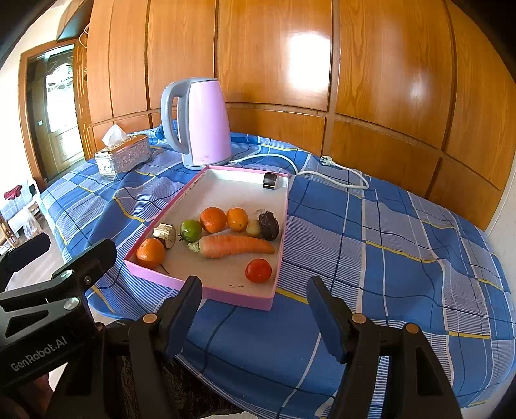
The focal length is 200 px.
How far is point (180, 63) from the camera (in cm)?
53.1
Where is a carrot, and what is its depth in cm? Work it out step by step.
Pixel: (210, 246)
Edge pixels: (188, 247), (270, 244)
Size in pixels = √((270 - 188)² + (247 - 244)²) = 82 px
Actual size ≈ 10.9 cm
Depth = focal length × actual size / size in pixels = 200 × 10.9 / 82 = 26.6 cm
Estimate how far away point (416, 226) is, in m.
0.34
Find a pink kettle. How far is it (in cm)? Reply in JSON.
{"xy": [203, 143], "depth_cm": 45.4}
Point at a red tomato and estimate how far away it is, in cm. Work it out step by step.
Pixel: (258, 271)
Edge pixels: (245, 270), (271, 270)
Size in pixels = 271 - 245 = 26 px
Actual size ≈ 3.1 cm
Depth = focal length × actual size / size in pixels = 200 × 3.1 / 26 = 23.8 cm
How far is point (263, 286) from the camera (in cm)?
22.8
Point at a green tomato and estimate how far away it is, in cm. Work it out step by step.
Pixel: (190, 231)
Edge pixels: (180, 230), (202, 230)
Size in pixels = 202 - 180 = 22 px
Actual size ≈ 3.1 cm
Depth = focal length × actual size / size in pixels = 200 × 3.1 / 22 = 28.2 cm
